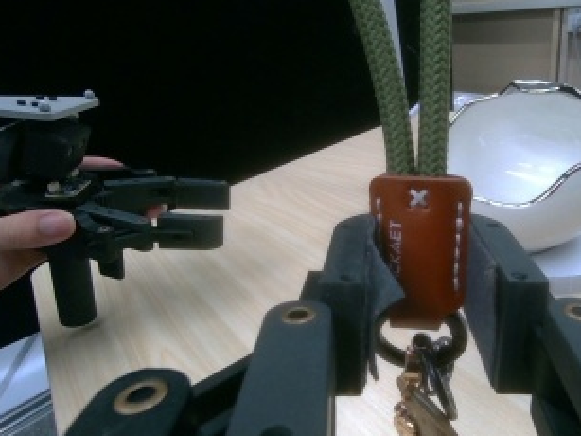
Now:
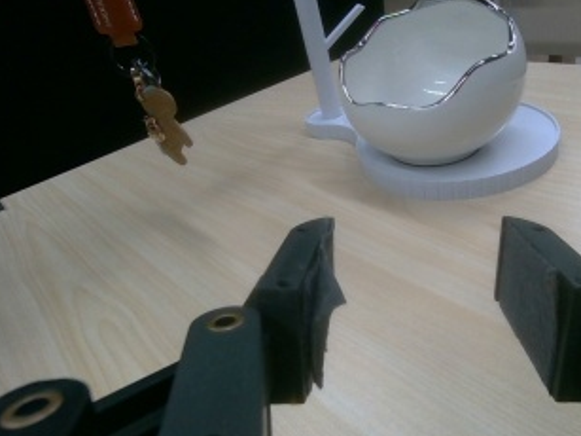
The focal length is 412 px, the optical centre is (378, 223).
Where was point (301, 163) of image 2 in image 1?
hidden
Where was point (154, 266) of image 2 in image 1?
[235, 333]
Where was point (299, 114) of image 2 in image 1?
[373, 175]
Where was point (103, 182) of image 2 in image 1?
hidden
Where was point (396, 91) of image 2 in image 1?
[478, 172]
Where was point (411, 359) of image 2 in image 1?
out of view
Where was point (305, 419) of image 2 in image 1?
out of view
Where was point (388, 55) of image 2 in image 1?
[473, 137]
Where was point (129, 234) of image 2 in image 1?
[212, 293]
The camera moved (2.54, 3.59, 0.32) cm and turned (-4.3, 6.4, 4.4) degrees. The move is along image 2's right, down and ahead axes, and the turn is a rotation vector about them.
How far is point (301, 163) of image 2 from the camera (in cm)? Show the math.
Match in image 1: hidden, so can't triangulate
Depth by eye ≈ 37.3 cm
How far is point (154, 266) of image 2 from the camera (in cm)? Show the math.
Match in image 1: (235, 333)
Lens distortion: small
Without the rotation = (235, 333) rotated by (4.3, -6.4, -4.4) degrees = (193, 317)
Disparity in y = 317 - 266 = 51 px
Pixels from centre = 317 - 223 = 94 px
Depth = (focal length · move down - pixels from centre · move ahead) / disparity = (412 · 3.59 - 94 · 0.32) / 51 = (1479.08 - 30.08) / 51 = 1449 / 51 = 28.4 cm
